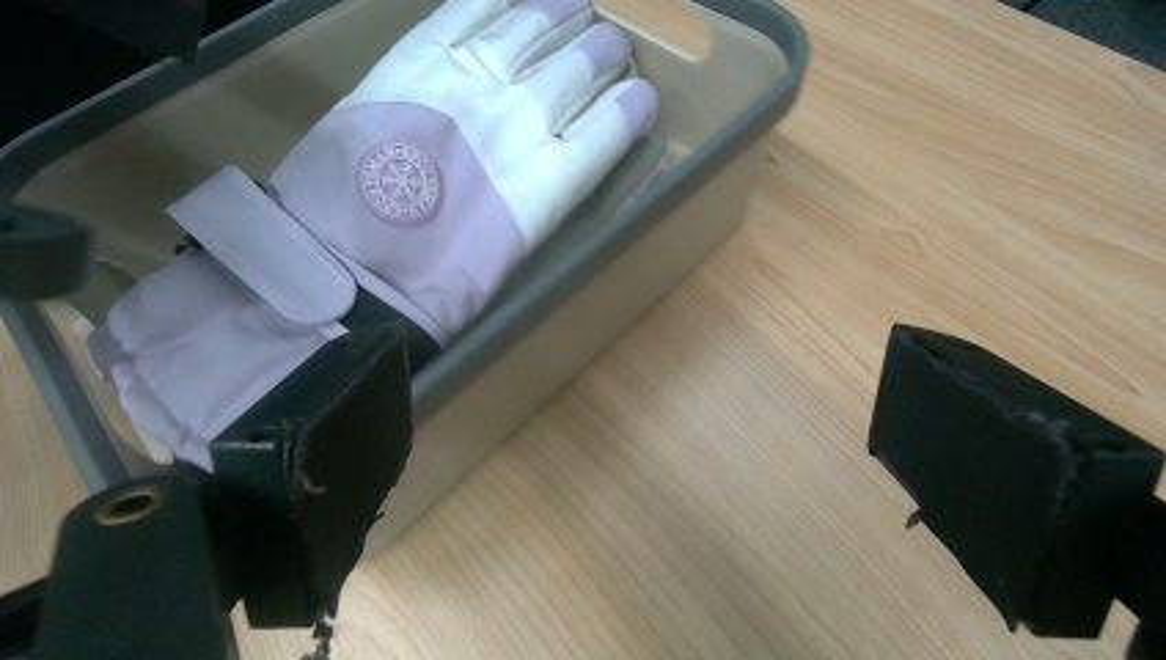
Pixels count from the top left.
Operator: How about the rubbery round badge, does it exceed 4 centimetres across? (yes/no)
Robot: No.
Operator: How far is the rubbery round badge at (400, 177) located from the lilac-and-grey glove at (488, 122) in cm? Roughly is fine.
Robot: 4
